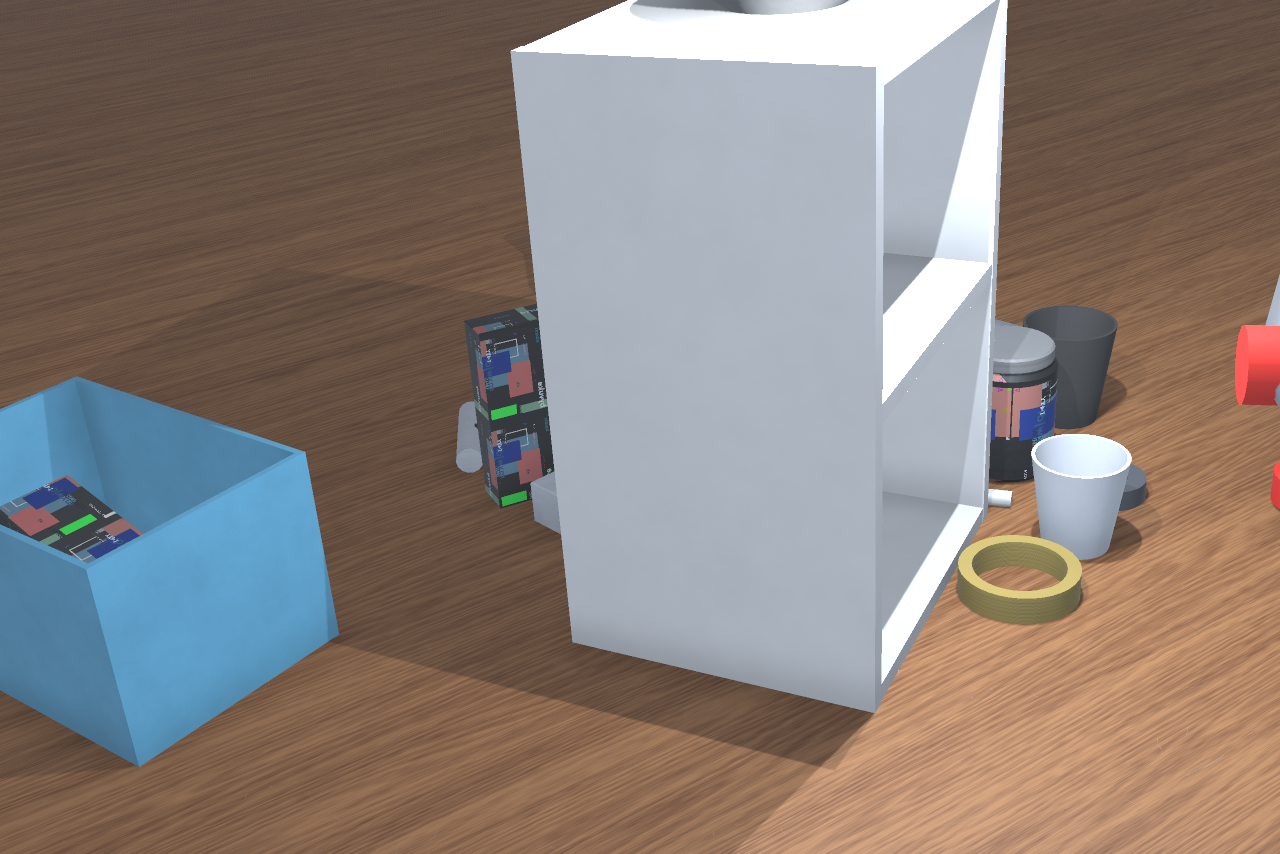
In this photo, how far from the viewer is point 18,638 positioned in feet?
3.77

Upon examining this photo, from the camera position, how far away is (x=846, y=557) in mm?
1059

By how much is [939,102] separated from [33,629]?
80.4cm

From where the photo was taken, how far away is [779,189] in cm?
96.1

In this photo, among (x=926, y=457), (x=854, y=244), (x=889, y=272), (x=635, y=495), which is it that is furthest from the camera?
(x=926, y=457)

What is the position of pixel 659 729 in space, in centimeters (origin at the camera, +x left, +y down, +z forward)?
(-1.4, 22.2, 110.7)

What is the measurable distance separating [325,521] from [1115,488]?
712 mm

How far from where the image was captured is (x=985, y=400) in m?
1.29

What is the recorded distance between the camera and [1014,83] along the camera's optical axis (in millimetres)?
2706

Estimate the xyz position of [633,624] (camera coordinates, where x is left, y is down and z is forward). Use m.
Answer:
(0.005, 0.154, 1.177)

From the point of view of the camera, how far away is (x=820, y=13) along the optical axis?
105.1cm

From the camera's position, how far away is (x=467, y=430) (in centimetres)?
151.8

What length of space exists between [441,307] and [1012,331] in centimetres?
78.1

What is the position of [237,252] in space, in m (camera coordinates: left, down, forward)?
(0.574, -0.249, 2.151)

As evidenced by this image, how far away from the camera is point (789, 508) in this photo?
1.06m

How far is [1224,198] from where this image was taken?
207.3cm

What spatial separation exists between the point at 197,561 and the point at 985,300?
0.66m

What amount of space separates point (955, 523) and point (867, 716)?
0.27 m

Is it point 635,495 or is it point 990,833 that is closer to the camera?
point 990,833

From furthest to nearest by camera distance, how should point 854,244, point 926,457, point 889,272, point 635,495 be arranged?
1. point 926,457
2. point 889,272
3. point 635,495
4. point 854,244

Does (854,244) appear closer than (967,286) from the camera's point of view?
Yes

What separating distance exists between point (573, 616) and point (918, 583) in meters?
0.28

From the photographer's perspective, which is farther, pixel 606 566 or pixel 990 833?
pixel 606 566
